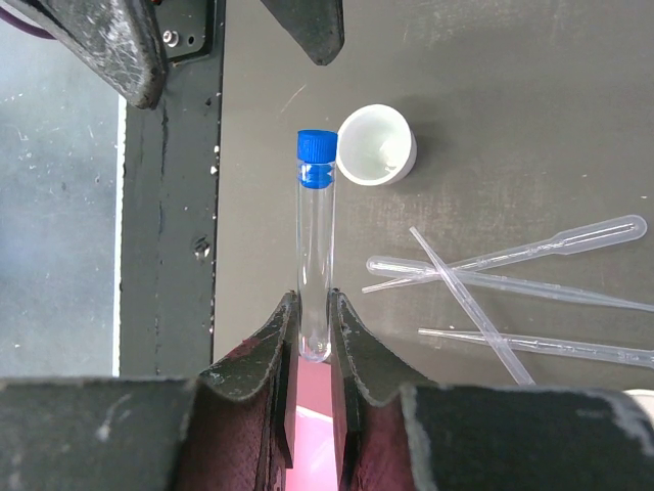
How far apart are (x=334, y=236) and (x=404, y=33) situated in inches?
5.42

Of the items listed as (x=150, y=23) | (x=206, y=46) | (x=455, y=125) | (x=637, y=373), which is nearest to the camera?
(x=150, y=23)

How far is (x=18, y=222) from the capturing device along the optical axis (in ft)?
1.544

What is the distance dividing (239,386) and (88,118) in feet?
1.427

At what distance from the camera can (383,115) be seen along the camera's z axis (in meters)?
0.222

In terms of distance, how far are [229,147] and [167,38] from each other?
4.54 inches

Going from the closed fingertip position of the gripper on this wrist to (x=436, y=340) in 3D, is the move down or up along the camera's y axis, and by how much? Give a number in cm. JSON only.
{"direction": "down", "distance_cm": 3.6}

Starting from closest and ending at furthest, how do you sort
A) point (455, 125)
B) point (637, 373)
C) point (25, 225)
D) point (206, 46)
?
point (637, 373), point (455, 125), point (206, 46), point (25, 225)

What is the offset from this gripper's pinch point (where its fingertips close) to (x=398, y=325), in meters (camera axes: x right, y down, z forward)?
(0.049, 0.029, 0.108)

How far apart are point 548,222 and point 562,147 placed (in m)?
0.040

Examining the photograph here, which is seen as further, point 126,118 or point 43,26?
point 126,118

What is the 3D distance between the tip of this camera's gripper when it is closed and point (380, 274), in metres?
0.119

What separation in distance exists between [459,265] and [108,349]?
1.137ft

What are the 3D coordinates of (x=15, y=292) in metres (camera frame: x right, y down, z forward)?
(-0.375, 0.052, 0.477)

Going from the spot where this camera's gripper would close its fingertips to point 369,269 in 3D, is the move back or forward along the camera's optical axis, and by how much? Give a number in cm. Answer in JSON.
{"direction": "forward", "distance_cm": 11.6}

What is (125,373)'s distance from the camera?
1.260 ft

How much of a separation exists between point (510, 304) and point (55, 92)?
0.493 meters

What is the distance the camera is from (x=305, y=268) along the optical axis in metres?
0.138

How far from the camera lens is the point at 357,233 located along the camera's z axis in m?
0.270

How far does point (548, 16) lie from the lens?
21.3cm

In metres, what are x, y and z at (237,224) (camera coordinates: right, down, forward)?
(-0.071, -0.019, 0.320)

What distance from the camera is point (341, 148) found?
0.234 meters

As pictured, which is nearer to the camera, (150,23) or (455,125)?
(150,23)

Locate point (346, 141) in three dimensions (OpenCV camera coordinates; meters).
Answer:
(0.012, -0.063, 0.235)

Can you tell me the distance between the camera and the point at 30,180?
0.458 meters

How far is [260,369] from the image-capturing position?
3.16 inches
